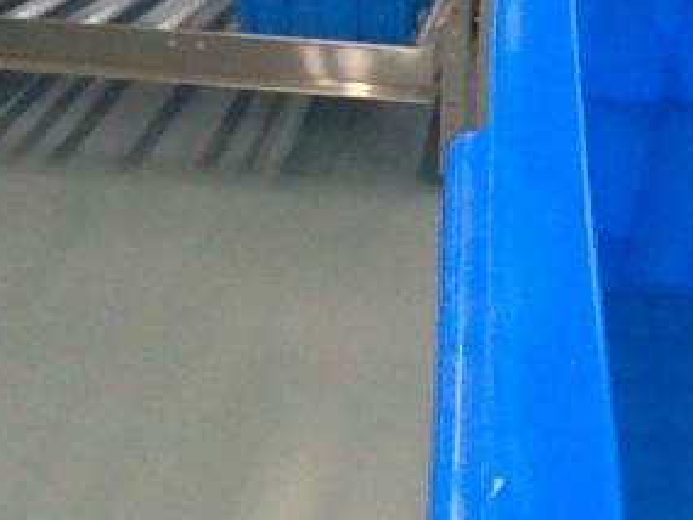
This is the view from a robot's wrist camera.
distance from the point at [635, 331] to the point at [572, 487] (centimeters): 22.3
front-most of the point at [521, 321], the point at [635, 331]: point at [521, 321]
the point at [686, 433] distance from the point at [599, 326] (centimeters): 18.9
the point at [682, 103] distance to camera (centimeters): 27.3
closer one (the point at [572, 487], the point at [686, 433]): point at [572, 487]
